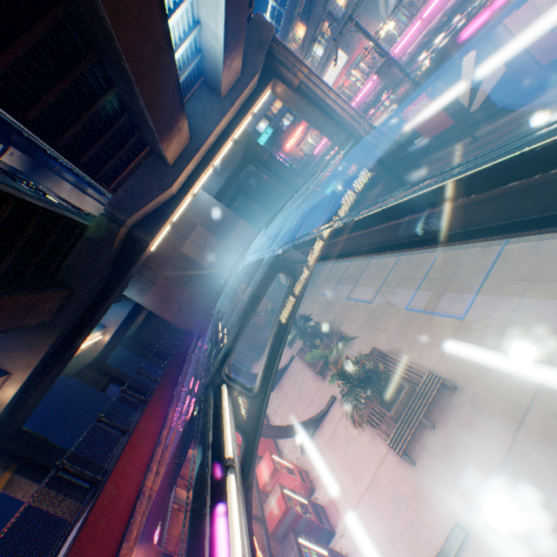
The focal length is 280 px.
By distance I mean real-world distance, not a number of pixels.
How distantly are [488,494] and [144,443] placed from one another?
9.59 m

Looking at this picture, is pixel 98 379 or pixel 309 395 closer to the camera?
pixel 309 395

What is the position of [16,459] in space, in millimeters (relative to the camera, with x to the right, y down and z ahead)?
(-15230, 10517, 16219)

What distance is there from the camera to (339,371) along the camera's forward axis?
8953 mm

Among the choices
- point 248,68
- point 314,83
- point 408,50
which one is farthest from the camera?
point 314,83

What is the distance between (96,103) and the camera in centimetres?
1069

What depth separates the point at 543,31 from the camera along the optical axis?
1155 cm

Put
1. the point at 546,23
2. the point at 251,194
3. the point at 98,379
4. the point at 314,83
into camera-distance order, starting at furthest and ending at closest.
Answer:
the point at 251,194
the point at 98,379
the point at 314,83
the point at 546,23

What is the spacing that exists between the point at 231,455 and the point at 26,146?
36.4m

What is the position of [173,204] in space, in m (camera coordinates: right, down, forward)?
(-6.88, -4.88, 18.28)

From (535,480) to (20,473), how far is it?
23.5 m

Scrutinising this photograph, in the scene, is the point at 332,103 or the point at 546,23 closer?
the point at 546,23

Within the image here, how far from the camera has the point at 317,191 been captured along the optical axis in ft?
18.0

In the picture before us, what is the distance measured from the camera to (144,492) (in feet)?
23.5

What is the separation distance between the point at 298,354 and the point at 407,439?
34.0 feet

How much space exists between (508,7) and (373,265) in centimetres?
1534

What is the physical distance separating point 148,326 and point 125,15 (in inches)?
1715

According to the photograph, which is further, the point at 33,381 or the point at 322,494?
the point at 33,381

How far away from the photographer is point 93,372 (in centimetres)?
2900

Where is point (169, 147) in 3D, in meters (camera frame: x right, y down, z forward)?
(-5.95, -7.14, 15.18)

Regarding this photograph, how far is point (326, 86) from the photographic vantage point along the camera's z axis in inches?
762

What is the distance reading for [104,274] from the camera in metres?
16.2

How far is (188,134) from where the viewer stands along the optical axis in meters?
16.4
